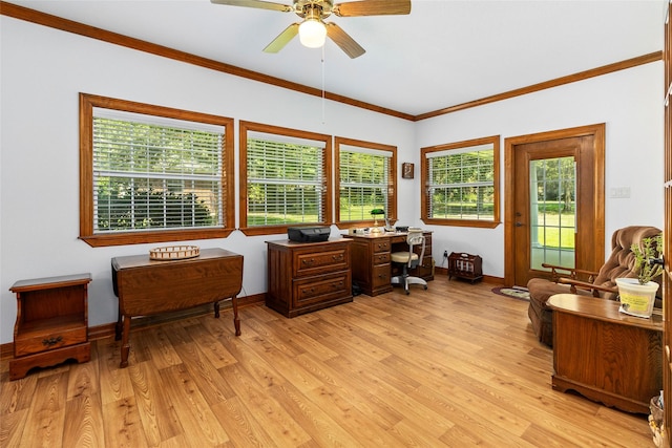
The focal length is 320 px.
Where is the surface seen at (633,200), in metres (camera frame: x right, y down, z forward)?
(3.15, -0.24, 3.38)

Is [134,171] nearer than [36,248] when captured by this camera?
No

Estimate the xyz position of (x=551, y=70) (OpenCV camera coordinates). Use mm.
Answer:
(2434, -1729, 3604)

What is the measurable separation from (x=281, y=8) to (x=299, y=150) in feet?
7.07

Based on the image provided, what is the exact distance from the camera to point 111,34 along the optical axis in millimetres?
2799

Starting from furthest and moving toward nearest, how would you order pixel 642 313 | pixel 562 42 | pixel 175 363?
1. pixel 562 42
2. pixel 175 363
3. pixel 642 313

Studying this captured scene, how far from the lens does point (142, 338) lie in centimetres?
281

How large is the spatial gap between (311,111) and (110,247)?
2721 mm

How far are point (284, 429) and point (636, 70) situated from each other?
182 inches

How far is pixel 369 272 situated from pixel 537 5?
9.90 feet

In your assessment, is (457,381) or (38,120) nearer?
(457,381)

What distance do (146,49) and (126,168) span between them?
113cm

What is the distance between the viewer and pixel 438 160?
532 centimetres

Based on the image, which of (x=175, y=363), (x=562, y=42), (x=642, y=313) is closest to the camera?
(x=642, y=313)

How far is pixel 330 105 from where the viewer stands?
4.37 m

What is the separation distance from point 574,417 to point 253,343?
2.21 meters

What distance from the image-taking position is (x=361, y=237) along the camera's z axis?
413cm

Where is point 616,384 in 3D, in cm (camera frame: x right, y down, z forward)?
(157, 90, 178)

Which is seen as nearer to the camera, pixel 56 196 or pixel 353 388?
pixel 353 388

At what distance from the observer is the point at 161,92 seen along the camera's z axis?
308 cm

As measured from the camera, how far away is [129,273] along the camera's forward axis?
7.70 feet

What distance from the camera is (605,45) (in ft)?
9.98

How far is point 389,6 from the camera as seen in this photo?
77.8 inches
